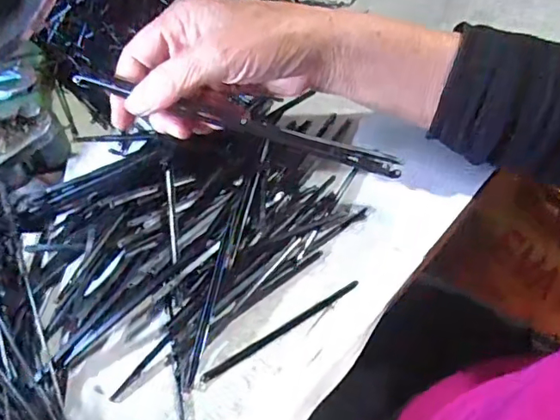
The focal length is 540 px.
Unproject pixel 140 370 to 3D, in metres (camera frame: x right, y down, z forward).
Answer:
(-0.072, 0.083, 0.285)

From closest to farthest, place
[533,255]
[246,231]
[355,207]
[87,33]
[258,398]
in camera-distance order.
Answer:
[258,398]
[246,231]
[355,207]
[87,33]
[533,255]

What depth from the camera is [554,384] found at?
250 mm

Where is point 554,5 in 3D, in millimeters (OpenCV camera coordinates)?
(239, -178, 460)

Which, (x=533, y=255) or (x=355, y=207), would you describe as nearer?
(x=355, y=207)

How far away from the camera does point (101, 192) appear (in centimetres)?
32.4

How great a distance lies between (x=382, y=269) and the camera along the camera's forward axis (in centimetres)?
31.8

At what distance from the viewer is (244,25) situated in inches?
11.31

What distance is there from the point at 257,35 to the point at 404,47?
86 millimetres

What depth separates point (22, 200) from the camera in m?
0.329

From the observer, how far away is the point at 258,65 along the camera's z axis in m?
0.287

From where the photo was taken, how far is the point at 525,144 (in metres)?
0.336

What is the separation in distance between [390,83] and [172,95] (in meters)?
0.126

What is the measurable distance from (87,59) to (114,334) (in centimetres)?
19.7

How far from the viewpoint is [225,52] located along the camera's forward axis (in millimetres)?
280

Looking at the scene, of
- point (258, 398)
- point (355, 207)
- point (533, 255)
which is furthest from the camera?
point (533, 255)

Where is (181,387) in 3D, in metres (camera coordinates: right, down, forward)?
(-0.051, 0.091, 0.281)

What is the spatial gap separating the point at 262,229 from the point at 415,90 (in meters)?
0.124

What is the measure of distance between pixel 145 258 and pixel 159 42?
0.119 meters

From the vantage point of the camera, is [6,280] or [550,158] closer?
[6,280]

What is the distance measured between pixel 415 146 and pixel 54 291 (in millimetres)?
239

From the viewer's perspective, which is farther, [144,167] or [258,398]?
[144,167]

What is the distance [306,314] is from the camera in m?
0.301
